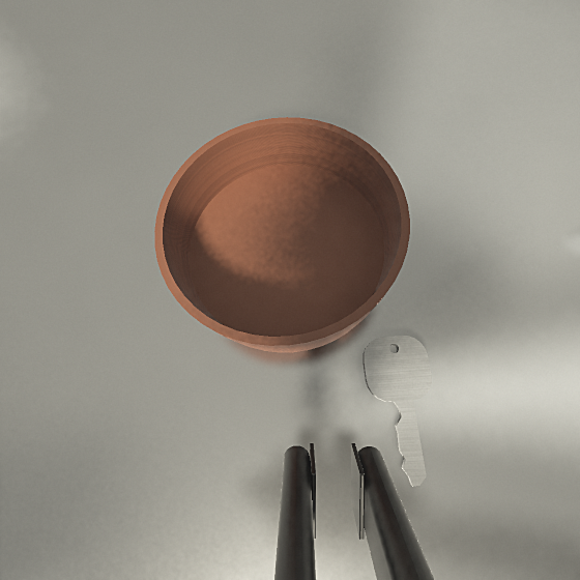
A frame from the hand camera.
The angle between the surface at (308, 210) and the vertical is 90°.
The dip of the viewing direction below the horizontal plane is 71°.
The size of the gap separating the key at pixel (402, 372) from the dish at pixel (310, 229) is 1 centimetre.
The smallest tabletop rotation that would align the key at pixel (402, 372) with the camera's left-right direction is 86°.
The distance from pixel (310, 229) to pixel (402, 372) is 8 centimetres.
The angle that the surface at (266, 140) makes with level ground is 87°.
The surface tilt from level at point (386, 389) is 0°.
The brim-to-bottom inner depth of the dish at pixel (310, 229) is 3 centimetres.
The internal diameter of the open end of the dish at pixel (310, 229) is 10 centimetres.
